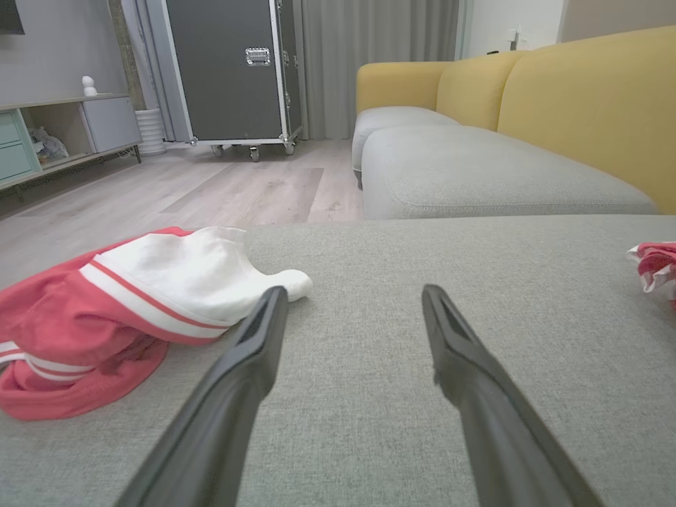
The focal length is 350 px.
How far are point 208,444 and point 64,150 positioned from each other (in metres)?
2.836

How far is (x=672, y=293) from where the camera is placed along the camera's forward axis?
26.3cm

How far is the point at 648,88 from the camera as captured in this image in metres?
0.741

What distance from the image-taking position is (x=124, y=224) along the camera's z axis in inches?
62.00

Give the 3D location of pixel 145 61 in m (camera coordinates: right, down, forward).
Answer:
(-1.809, -1.807, 3.321)

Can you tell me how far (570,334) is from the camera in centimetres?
23.8

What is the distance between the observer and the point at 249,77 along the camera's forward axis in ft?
7.936

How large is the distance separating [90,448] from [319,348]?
0.142 m

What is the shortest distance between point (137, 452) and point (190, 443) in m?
0.149

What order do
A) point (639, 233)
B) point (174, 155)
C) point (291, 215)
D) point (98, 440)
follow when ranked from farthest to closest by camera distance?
point (174, 155) → point (291, 215) → point (639, 233) → point (98, 440)

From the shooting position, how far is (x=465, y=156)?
883 millimetres

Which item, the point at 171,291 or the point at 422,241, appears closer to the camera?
the point at 171,291

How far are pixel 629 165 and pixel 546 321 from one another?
81.0 cm

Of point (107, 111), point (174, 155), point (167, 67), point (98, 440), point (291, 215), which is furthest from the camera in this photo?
point (167, 67)

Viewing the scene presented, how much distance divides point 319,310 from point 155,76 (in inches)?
155.16

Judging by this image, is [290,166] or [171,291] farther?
[290,166]

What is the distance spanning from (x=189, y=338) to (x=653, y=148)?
0.989m

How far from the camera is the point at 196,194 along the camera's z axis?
1.960 m

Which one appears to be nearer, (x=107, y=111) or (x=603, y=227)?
(x=603, y=227)

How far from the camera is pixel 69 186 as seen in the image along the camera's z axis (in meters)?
2.188

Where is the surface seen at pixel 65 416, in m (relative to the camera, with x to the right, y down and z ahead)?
(-0.163, 0.098, 0.202)

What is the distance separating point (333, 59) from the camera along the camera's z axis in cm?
333.4

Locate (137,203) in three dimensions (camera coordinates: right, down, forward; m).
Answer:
(-1.051, -0.264, 1.849)
